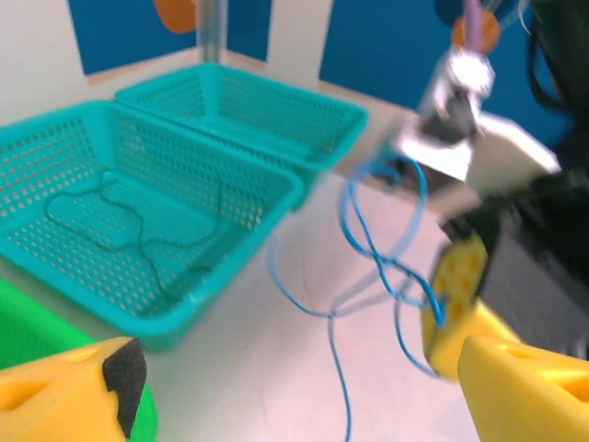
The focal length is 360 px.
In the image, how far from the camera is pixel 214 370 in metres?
0.349

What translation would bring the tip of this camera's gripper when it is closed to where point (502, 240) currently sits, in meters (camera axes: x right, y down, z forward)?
(0.088, -0.026, 0.062)

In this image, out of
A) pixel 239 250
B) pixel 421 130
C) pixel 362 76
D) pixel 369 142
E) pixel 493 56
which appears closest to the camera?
pixel 421 130

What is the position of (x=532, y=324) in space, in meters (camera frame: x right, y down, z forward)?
(0.099, 0.043, 0.149)

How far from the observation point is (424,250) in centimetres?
52.9

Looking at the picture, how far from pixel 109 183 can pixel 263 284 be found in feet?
0.941

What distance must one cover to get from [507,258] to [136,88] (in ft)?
1.889

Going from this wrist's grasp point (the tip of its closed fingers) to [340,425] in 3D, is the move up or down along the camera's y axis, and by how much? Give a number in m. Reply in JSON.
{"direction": "down", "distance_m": 0.152}

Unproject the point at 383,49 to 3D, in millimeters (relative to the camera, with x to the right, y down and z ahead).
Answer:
(143, -278, 584)

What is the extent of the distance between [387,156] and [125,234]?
1.268 ft

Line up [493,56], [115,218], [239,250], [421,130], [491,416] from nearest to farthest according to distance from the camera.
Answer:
[491,416]
[421,130]
[239,250]
[115,218]
[493,56]

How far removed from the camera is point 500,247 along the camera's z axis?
15.5 centimetres

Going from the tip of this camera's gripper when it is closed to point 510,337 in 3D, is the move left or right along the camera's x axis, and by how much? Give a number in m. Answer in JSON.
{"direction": "right", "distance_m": 0.087}

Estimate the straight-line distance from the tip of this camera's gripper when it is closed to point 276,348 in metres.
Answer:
0.300

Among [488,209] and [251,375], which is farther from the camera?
[251,375]

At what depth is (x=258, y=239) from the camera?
13.66 inches

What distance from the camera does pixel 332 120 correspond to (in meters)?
0.662

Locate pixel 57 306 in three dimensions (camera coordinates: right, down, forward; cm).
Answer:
(-24.4, 8.8, 36.8)

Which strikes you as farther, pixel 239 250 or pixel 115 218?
pixel 115 218

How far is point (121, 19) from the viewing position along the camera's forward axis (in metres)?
0.538

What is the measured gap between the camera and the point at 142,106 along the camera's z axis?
511mm

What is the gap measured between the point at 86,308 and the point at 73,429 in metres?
0.230

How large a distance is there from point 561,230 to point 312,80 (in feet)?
1.902

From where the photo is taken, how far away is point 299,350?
1.241 ft

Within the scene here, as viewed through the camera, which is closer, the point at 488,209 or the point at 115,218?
the point at 488,209

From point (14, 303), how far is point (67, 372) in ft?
0.835

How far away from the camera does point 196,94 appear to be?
69.5 cm
